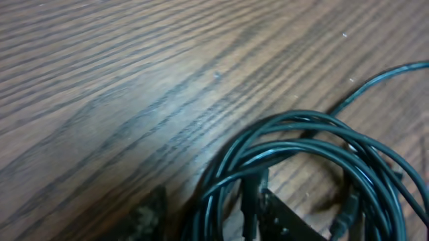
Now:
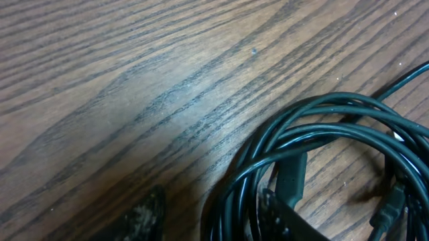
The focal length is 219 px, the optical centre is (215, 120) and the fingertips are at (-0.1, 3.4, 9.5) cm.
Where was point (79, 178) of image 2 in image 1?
[45, 209]
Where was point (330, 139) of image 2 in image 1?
[289, 155]
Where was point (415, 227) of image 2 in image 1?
[370, 231]
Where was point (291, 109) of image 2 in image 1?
[253, 127]
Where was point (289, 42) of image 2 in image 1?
[249, 64]
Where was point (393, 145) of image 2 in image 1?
[346, 157]
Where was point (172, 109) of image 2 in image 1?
[139, 134]
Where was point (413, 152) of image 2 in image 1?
[364, 161]
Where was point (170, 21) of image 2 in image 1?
[135, 50]
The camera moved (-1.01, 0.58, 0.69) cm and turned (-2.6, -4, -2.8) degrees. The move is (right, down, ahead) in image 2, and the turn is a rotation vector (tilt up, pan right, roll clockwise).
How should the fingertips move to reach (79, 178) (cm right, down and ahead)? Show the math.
Match in image 1: (45, 209)
Lens distortion: small
Corrected for the turn = (45, 209) rotated by (2.6, 4, 2.8) degrees = (67, 186)
Disparity in x = 67 − 79 = -12 px
Pixels from centre = 67 − 215 = -148 px
Depth = (focal length × move right − pixels from centre × move ahead) / disparity = (219 × (-1.01) − (-148) × 0.69) / (-12) = (-221.19 − (-102.12)) / (-12) = -119.07 / (-12) = 9.9 cm
Right of the camera = (x − centre x) × depth / focal length = (79 − 215) × 9.9 / 219 = -6.1 cm
Down from the camera = (y − centre y) × depth / focal length = (178 − 120) × 9.9 / 219 = 2.6 cm
From the fingertips = (right, down, depth) − fingertips = (-6.1, 2.6, 9.9) − (-0.1, 3.4, 9.5) = (-6.0, -0.8, 0.4) cm
Between the fingers? no
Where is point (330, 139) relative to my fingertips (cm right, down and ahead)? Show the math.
Match in image 1: (289, 155)
Lens distortion: small
Corrected for the turn = (289, 155) rotated by (2.6, 4, 2.8) degrees = (304, 150)
Disparity in x = 304 − 330 = -26 px
Pixels from centre = 304 − 215 = 89 px
Depth = (focal length × move right − pixels from centre × move ahead) / disparity = (219 × (-1.01) − 89 × 0.69) / (-26) = (-221.19 − 61.41) / (-26) = -282.6 / (-26) = 10.9 cm
Right of the camera = (x − centre x) × depth / focal length = (330 − 215) × 10.9 / 219 = 5.7 cm
Down from the camera = (y − centre y) × depth / focal length = (139 − 120) × 10.9 / 219 = 0.9 cm
From the fingertips = (right, down, depth) − fingertips = (5.7, 0.9, 10.9) − (-0.1, 3.4, 9.5) = (5.8, -2.5, 1.4) cm
Between the fingers? no
